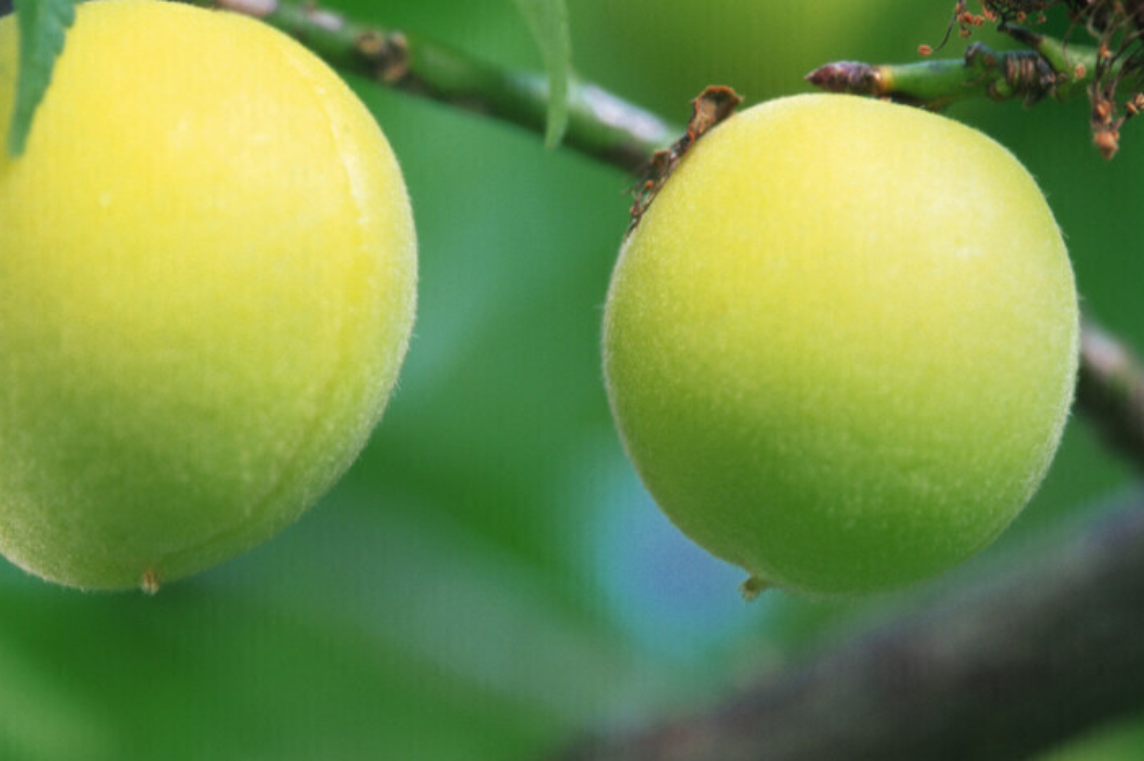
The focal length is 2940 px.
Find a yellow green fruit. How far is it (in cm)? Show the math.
Pixel: (135, 293)
Edges: (48, 573), (217, 12)
Span in the image = sqrt((217 - 48)^2 + (573 - 12)^2) = 586 px
Physical span ≈ 4.0 cm
Depth = focal length * physical span / span in the image = 2940 * 4.0 / 586 = 20.1 cm
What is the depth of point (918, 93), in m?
0.205
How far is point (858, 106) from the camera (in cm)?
20.2
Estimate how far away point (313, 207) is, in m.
0.200
